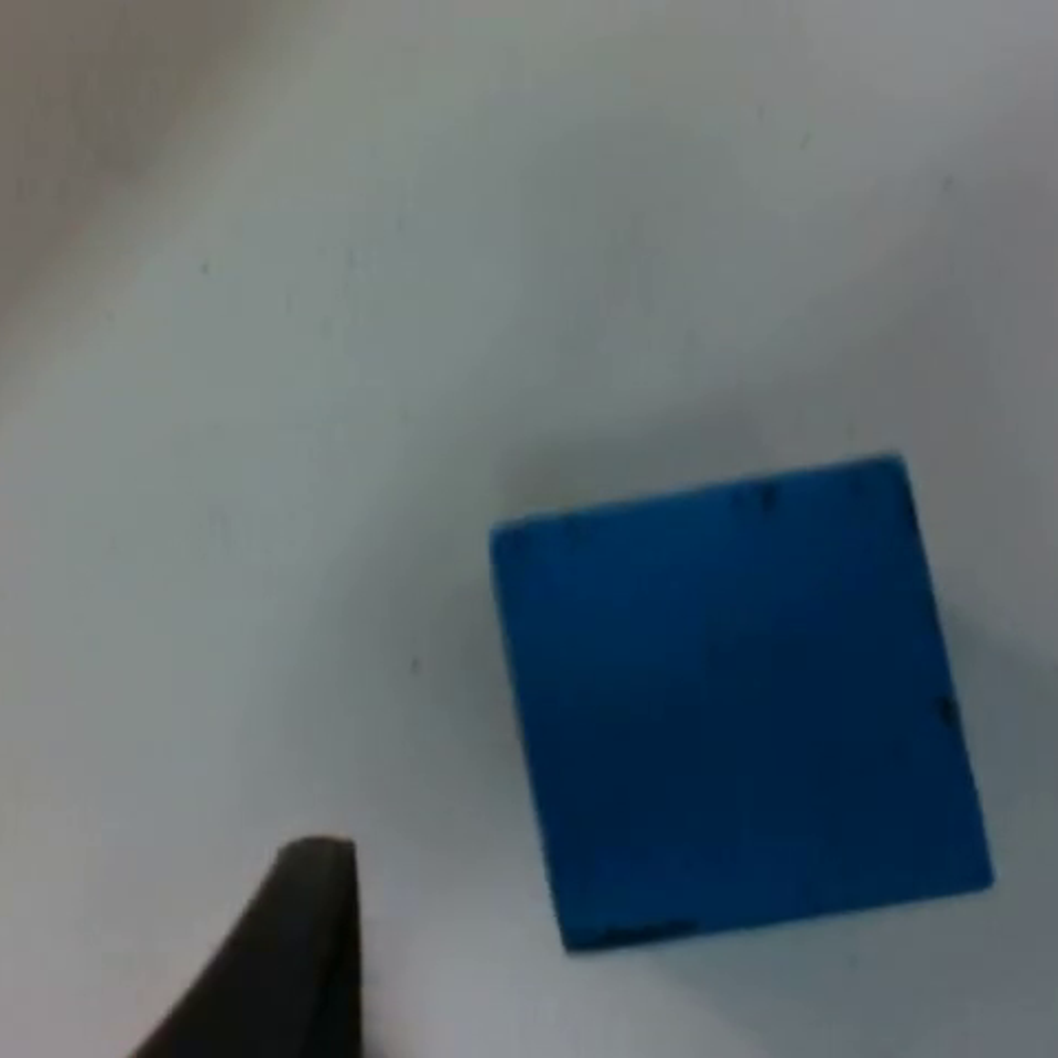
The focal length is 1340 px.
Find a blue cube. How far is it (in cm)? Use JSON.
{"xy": [737, 693], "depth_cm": 15.8}
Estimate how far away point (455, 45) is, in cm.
22.4
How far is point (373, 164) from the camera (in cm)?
22.2
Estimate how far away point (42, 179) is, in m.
0.224
